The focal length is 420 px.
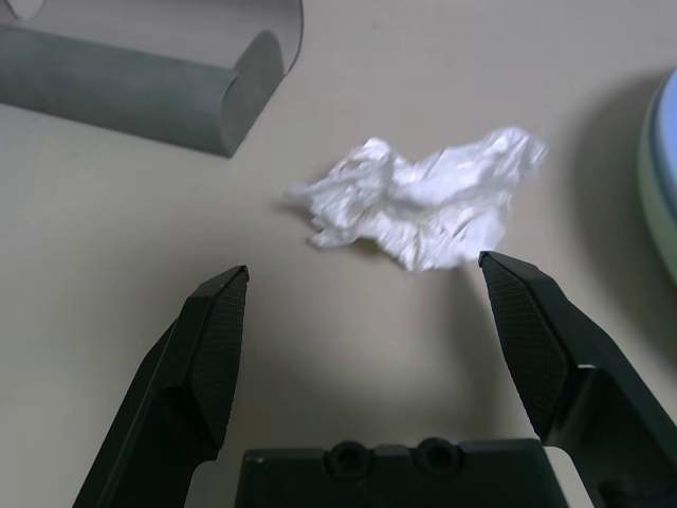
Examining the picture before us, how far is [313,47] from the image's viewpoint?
207 mm

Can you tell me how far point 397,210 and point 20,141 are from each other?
6.07 inches

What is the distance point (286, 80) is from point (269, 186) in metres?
0.07

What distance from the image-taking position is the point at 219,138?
0.534 feet

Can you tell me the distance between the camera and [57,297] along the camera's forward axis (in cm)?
13.3

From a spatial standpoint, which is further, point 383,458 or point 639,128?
point 639,128

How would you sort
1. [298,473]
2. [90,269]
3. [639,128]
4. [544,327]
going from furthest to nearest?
[639,128], [90,269], [544,327], [298,473]

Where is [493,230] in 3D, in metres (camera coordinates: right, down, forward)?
(0.053, -0.008, 0.138)

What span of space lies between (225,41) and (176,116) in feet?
0.21

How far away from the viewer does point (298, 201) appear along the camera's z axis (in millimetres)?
157

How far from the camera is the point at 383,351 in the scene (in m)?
0.13

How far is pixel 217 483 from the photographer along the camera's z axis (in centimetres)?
10.9

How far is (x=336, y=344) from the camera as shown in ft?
0.42

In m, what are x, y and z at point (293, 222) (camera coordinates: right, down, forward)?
(-0.015, -0.011, 0.152)

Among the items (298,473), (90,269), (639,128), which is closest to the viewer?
(298,473)

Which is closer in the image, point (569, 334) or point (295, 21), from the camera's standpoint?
point (569, 334)

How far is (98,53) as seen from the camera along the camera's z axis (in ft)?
0.52

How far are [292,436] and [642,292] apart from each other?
128mm

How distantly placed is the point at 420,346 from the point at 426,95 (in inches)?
4.77

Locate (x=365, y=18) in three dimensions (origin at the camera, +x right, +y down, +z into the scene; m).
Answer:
(0.017, -0.127, 0.223)

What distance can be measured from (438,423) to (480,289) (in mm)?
48

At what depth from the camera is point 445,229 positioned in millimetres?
134

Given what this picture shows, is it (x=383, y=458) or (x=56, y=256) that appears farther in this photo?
(x=56, y=256)
